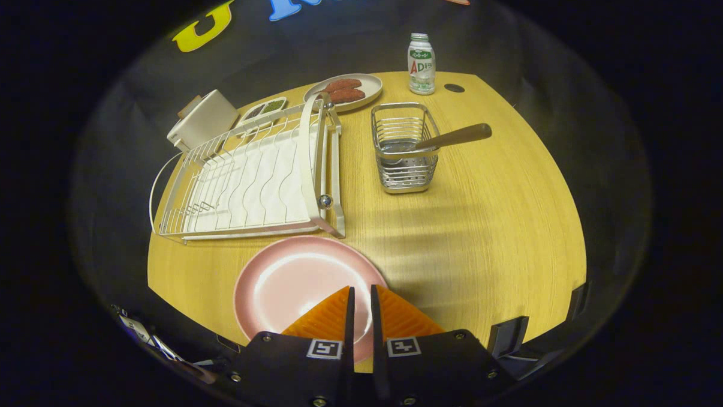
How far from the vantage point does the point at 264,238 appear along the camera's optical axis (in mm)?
271

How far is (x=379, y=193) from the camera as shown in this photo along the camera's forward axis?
281 mm

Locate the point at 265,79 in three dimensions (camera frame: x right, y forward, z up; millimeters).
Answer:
(-343, 507, 518)

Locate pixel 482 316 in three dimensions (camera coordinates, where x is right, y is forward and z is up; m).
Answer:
(0.147, 0.164, -0.154)

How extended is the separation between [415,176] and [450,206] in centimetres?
6.9

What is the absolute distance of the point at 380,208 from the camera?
269 millimetres

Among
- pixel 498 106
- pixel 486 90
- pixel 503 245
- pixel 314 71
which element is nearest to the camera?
pixel 503 245

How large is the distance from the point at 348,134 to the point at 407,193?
189 millimetres

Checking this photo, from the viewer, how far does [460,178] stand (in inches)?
10.61

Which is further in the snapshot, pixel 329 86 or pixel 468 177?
pixel 329 86

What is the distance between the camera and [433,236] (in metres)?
0.23

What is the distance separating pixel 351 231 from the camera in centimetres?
25.8

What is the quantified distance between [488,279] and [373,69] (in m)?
0.70

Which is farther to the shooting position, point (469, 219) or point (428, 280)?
point (469, 219)

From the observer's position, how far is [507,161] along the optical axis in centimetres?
26.8

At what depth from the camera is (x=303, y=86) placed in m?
0.56

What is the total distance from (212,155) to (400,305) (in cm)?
61.6

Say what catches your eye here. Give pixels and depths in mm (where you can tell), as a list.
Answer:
- white box (203, 120)
- small white bottle (421, 64)
- pink plate (296, 284): 223 mm
- wooden table (482, 239): 215 mm
- white dish rack (254, 178): 342 mm
- brown wooden handle (455, 135): 121 mm
